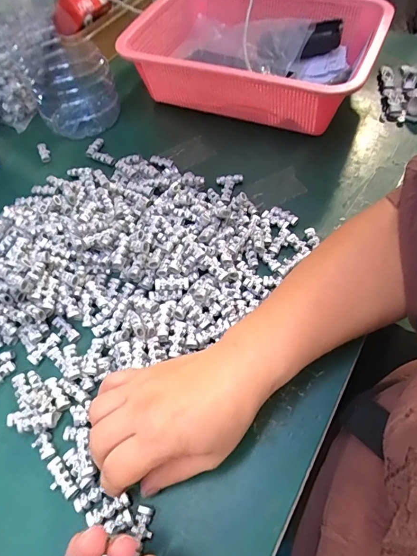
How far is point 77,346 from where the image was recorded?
13.28 inches

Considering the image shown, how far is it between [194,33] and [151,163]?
0.784ft

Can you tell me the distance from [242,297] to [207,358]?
3.80 inches

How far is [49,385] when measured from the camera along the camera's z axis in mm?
310

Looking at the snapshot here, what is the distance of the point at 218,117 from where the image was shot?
1.616ft

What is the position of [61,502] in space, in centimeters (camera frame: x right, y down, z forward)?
(-10.3, 15.7, 26.7)

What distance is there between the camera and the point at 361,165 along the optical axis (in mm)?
426

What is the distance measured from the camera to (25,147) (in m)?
0.49

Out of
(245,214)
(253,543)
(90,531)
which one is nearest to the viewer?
(90,531)

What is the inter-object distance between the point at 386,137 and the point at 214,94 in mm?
213

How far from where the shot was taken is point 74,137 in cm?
49.2

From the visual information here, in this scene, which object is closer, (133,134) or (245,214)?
(245,214)

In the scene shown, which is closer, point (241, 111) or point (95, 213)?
point (95, 213)

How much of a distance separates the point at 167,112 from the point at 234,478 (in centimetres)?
44.6

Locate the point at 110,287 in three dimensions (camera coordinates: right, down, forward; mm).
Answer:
(-93, 9, 360)

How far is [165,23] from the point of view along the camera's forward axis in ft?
1.65

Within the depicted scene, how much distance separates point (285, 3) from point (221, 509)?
586mm

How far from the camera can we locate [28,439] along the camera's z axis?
292 millimetres

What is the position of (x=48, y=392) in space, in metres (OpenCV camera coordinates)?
(-0.129, 0.092, 0.306)

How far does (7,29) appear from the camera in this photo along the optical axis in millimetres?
499

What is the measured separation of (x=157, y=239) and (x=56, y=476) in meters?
0.21

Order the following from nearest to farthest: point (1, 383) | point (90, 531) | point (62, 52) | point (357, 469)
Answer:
1. point (90, 531)
2. point (357, 469)
3. point (1, 383)
4. point (62, 52)

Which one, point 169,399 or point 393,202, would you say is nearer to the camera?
point 169,399
